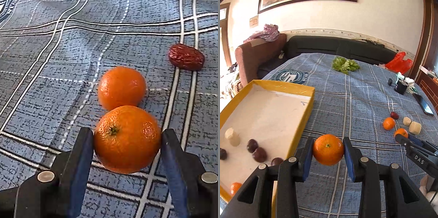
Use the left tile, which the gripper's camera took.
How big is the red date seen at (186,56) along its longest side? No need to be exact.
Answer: 0.03 m
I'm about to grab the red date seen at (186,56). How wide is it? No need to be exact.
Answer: 0.02 m
